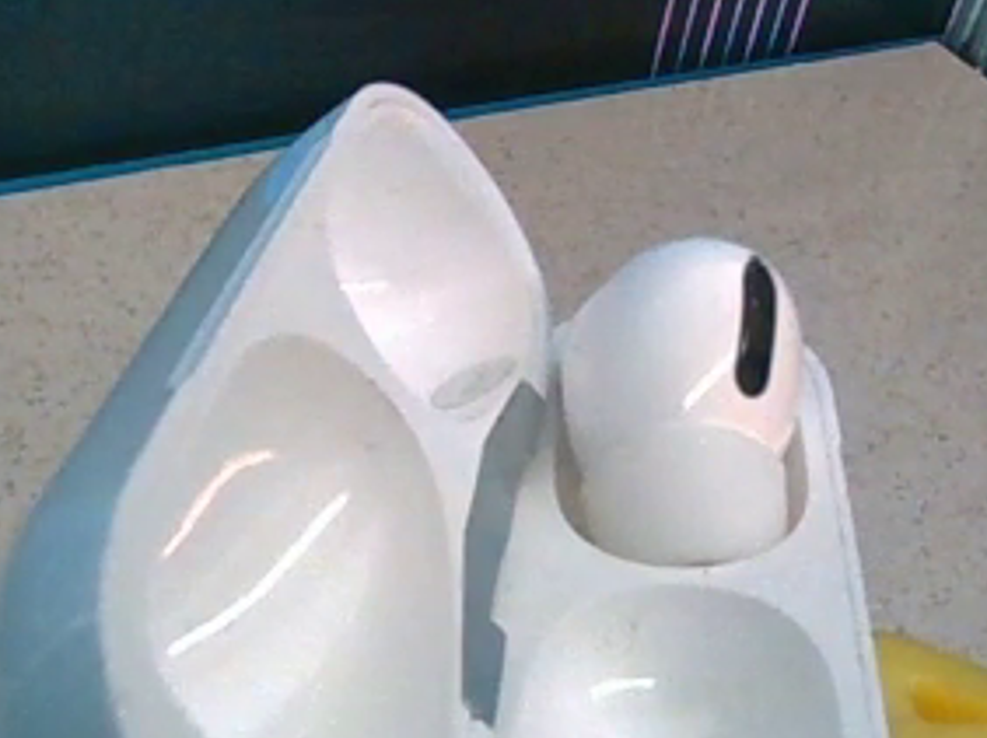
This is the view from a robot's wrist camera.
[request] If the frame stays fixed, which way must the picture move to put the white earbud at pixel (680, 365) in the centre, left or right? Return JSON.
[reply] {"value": "left"}
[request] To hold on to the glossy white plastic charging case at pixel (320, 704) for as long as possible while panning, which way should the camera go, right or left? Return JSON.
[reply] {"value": "left"}
